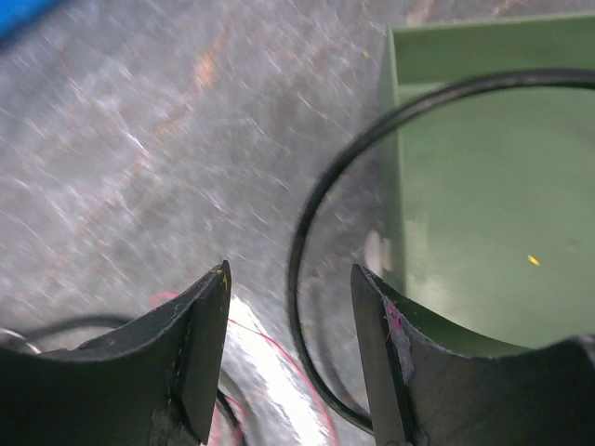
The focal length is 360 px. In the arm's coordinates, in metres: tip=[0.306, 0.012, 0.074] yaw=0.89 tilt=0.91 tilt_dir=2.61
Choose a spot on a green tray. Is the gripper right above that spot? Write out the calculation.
Green tray: at (490, 176)
Spot straight below the gripper: (311, 263)
Gap right in the picture ≈ 0.097 m
Gap up in the picture ≈ 0.046 m
Picture right, in the arm's axes = (cos(yaw), sin(yaw)) = (cos(0.89), sin(0.89)) = (0.629, 0.777)
Picture up, in the arm's axes = (-sin(yaw), cos(yaw)) = (-0.777, 0.629)
Move = gap right · picture right + gap up · picture up = 0.097 · (0.629, 0.777) + 0.046 · (-0.777, 0.629) = (0.025, 0.104) m
Target = tip + move = (0.306, 0.012) + (0.025, 0.104) = (0.331, 0.116) m
Length of the move = √(0.025² + 0.104²) = 0.107 m
Lined up (within 0.02 m)? 0.107 ≥ 0.02, so no
